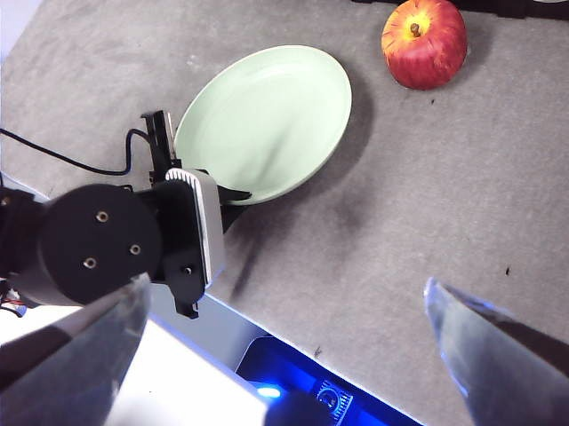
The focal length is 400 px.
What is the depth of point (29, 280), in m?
0.202
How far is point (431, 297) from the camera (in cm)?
13.1
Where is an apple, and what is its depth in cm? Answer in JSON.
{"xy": [423, 37], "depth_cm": 32.7}
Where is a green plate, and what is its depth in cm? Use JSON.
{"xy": [265, 123], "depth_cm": 44.8}
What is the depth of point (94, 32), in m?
0.656
